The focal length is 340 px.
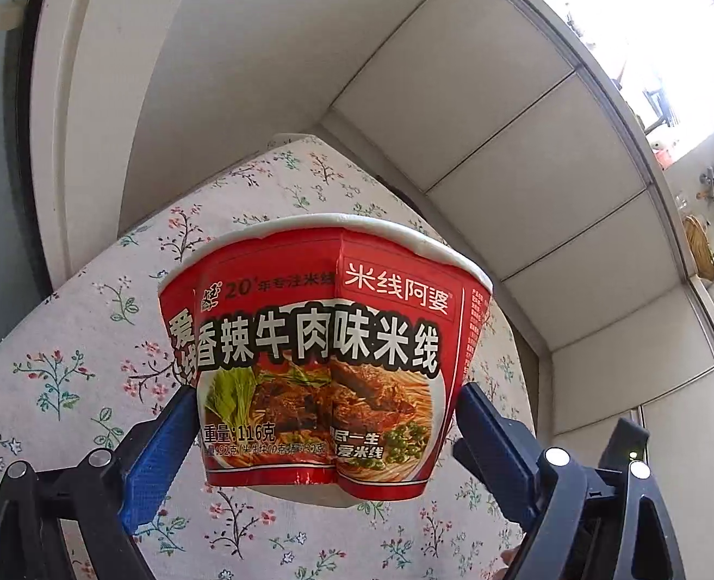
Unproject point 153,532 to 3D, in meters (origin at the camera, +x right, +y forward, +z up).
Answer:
(-0.118, 0.133, -0.144)

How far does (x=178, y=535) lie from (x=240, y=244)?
0.603 feet

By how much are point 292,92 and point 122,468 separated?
0.718 m

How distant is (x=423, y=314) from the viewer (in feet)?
0.307

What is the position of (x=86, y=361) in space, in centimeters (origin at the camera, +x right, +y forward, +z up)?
(-16.7, 15.6, -4.4)

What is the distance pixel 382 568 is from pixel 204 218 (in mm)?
337

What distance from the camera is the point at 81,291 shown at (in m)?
0.170

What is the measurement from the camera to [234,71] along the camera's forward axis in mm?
372

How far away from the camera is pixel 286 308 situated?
0.286ft

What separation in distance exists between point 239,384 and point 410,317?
0.167ft

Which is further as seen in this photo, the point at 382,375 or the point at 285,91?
the point at 285,91

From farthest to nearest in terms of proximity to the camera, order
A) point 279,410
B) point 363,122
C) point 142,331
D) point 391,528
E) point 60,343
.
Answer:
1. point 363,122
2. point 391,528
3. point 142,331
4. point 60,343
5. point 279,410

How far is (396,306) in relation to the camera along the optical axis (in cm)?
9.0

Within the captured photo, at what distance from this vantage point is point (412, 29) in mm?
683

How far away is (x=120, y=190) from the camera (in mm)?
190

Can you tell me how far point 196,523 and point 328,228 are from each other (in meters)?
0.195

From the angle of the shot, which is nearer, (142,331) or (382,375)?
(382,375)

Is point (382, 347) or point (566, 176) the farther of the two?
point (566, 176)

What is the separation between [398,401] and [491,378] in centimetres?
39.3

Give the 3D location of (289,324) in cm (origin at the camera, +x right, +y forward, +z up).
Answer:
(-1.8, 8.7, -0.9)

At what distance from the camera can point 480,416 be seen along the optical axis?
90 mm

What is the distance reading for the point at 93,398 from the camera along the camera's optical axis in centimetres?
14.9

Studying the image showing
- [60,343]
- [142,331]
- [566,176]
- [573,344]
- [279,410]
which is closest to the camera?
[279,410]
